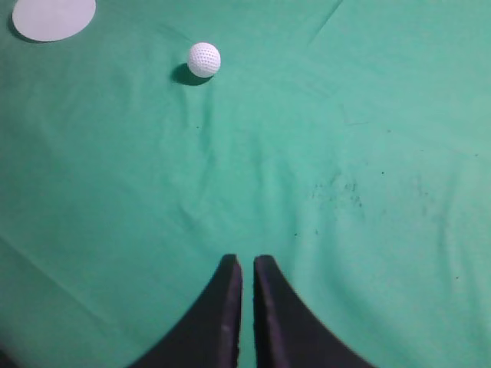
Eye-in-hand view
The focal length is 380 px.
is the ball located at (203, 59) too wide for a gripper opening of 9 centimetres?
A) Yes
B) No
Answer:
B) No
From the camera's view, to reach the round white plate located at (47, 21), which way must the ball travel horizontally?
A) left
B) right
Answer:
A) left
